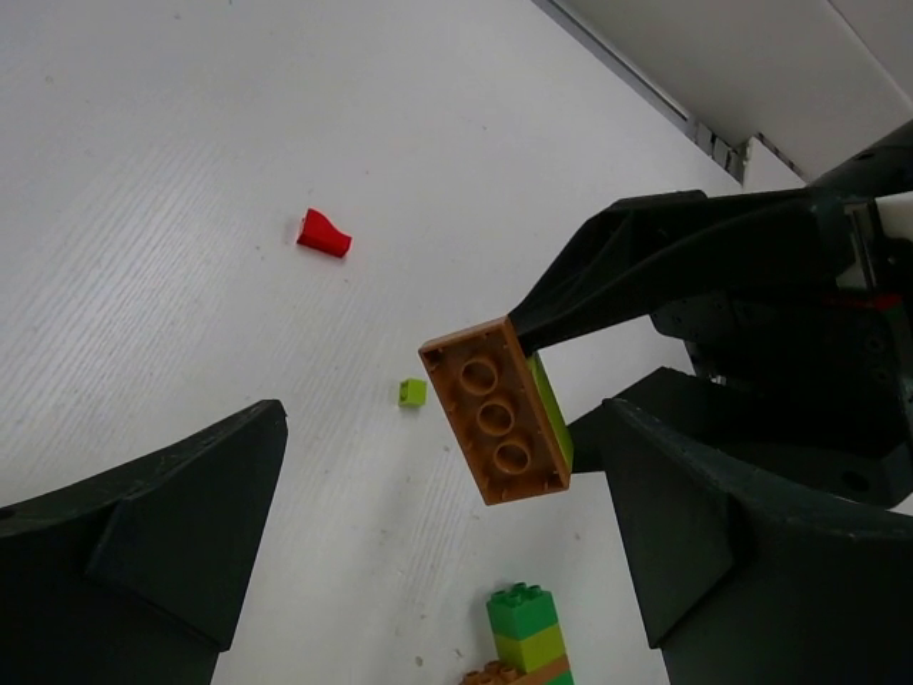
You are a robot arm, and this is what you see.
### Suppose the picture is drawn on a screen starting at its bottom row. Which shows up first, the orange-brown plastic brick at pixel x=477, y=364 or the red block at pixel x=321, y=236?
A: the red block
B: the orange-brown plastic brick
B

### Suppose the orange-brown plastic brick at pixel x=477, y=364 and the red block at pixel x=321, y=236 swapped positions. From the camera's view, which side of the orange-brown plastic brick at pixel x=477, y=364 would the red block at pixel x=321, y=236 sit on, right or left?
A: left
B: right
B

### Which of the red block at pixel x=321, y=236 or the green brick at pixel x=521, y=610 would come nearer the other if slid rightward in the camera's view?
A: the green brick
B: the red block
B

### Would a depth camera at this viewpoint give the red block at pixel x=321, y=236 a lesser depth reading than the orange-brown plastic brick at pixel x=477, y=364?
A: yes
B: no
B

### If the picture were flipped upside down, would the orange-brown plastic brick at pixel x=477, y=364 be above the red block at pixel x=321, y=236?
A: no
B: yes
B

